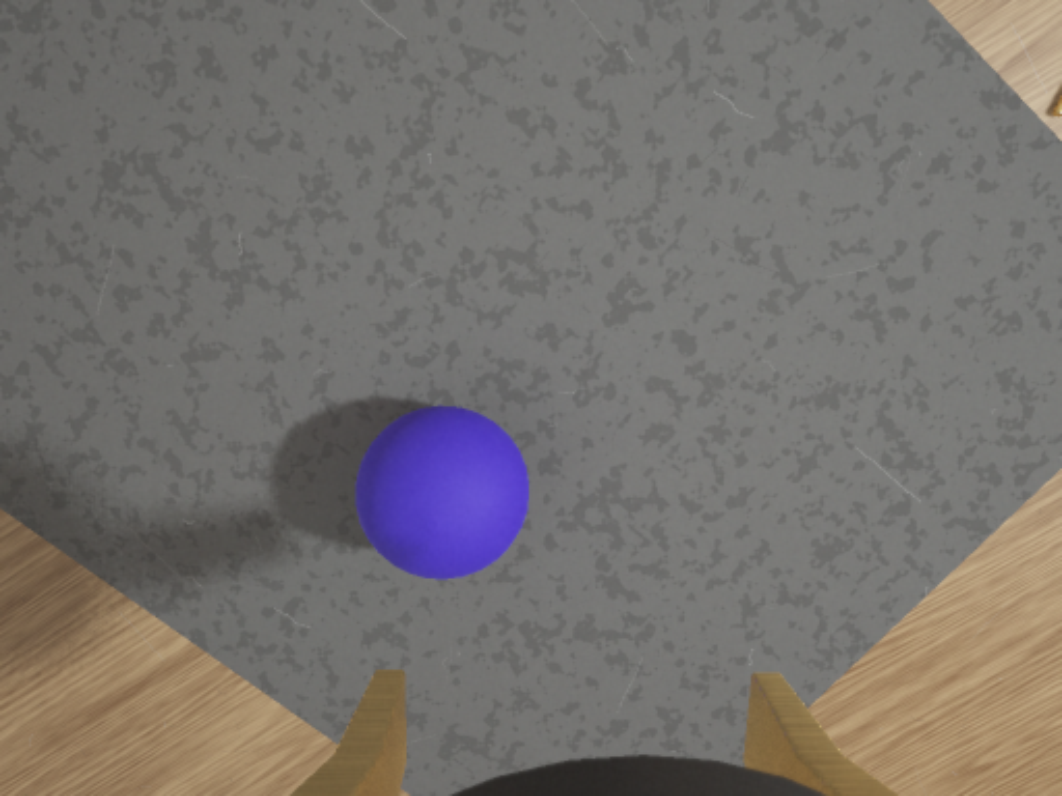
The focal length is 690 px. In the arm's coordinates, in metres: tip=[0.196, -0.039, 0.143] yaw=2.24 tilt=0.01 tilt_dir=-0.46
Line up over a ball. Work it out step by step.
Ball: pixel (442, 492)
Spot straight below the gripper: (550, 476)
Offset right in the picture ≈ -0.034 m
Offset up in the picture ≈ 0.013 m (as if seen from straight overhead; perspective puts the point's pixel below the landing spot)
Picture right, in the arm's axes = (cos(yaw), sin(yaw)) = (cos(2.24), sin(2.24)) = (-0.620, 0.784)
Picture up, in the arm's axes = (-sin(yaw), cos(yaw)) = (-0.784, -0.620)
Move = offset right × picture right + offset up × picture up = -0.034 × (-0.620, 0.784) + 0.013 × (-0.784, -0.620) = (0.011, -0.035) m
Goal = tip + move = (0.196, -0.039) + (0.011, -0.035) = (0.207, -0.074) m
Length of the move = √(0.011² + (-0.035)²) = 0.037 m
Lined up before moving (within 0.02 m)? 0.037 ≥ 0.02, so no
